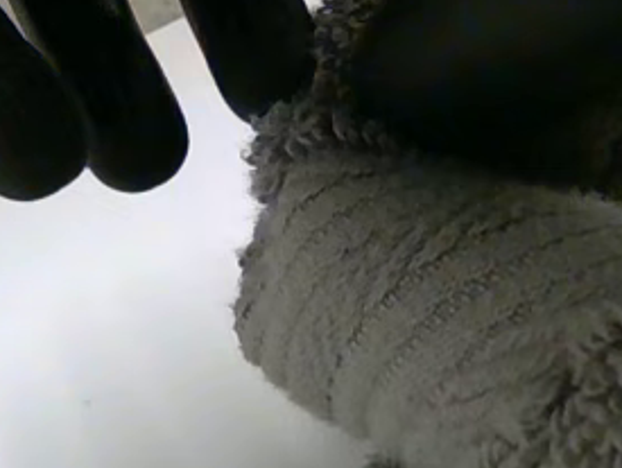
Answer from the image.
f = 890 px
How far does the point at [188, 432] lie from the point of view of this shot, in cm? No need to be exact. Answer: 24 cm.
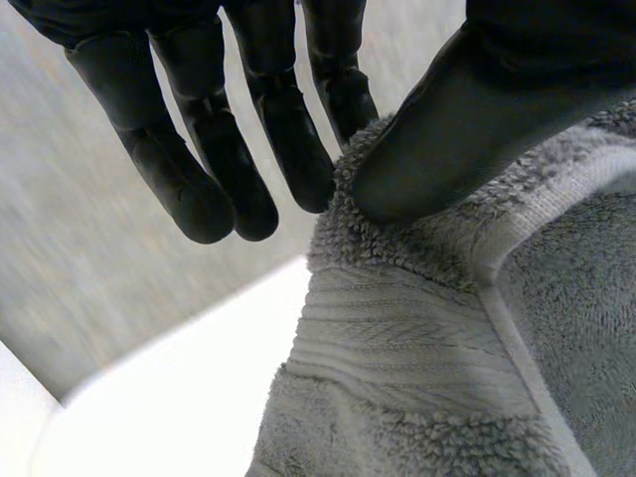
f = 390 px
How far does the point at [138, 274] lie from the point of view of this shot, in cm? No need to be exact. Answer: 62 cm.
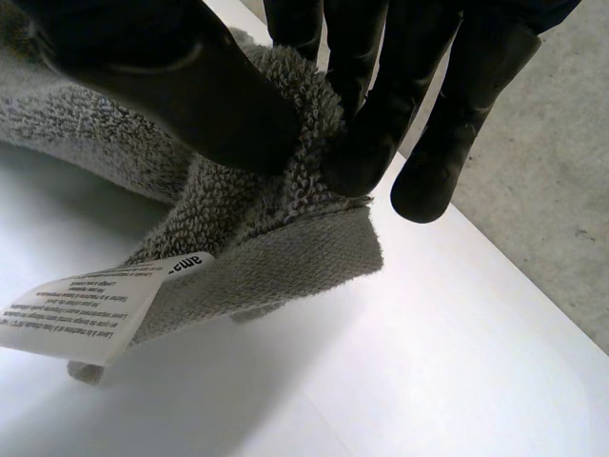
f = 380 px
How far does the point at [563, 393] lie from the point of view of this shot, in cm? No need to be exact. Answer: 40 cm.
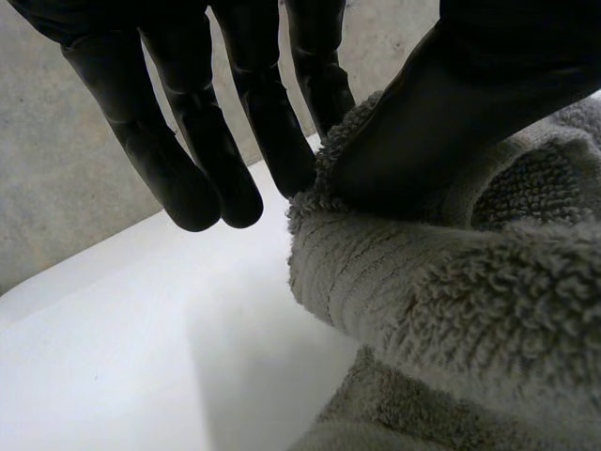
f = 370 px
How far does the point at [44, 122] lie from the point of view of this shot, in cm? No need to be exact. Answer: 50 cm.
